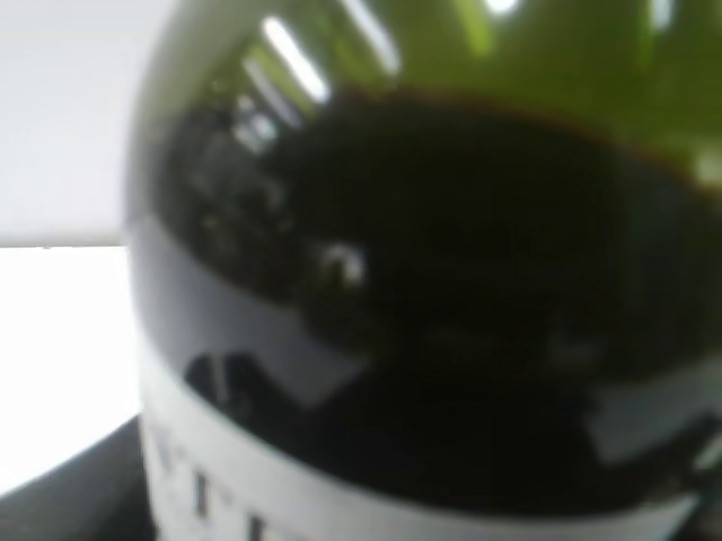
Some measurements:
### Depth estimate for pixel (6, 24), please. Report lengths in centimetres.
~23.0 cm.

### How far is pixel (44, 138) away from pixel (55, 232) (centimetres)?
~4.8 cm.

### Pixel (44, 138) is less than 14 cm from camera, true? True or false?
False.

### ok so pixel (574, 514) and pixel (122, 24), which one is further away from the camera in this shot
Pixel (122, 24).

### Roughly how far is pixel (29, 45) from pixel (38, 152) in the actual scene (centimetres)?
~4.9 cm.

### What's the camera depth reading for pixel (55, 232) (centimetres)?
~27.9 cm.

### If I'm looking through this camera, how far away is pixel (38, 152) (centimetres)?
~26.0 cm.

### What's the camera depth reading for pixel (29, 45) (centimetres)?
~23.6 cm.

